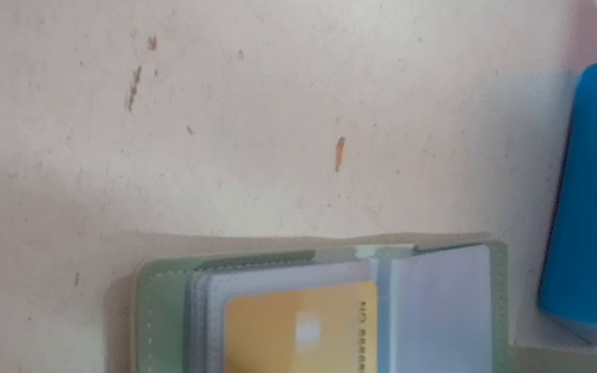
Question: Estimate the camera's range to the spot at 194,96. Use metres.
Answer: Roughly 0.115 m

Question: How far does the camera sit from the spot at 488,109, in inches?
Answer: Roughly 8.3 in

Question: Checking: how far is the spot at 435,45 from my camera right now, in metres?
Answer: Roughly 0.185 m

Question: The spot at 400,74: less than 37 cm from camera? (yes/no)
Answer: Yes

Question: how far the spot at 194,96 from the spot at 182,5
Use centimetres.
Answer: Roughly 2.0 cm

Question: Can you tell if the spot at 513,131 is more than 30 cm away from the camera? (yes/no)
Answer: No

